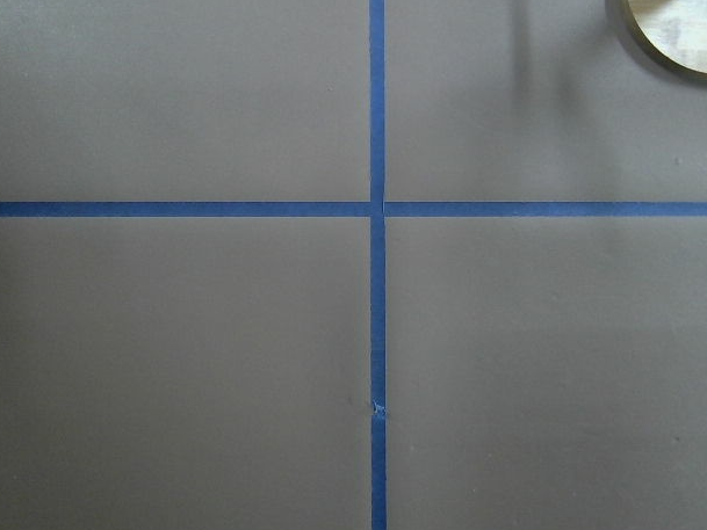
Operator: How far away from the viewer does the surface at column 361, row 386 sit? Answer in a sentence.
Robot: It's roughly 35.7 centimetres from the lens.
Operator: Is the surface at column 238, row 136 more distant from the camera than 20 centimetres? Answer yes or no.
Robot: Yes.
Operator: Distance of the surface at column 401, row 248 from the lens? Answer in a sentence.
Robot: It's roughly 35.8 centimetres from the lens.
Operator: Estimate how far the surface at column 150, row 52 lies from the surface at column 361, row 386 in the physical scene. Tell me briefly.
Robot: Just about 25.8 centimetres.
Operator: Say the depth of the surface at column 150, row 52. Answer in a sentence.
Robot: The depth is 35.1 centimetres.
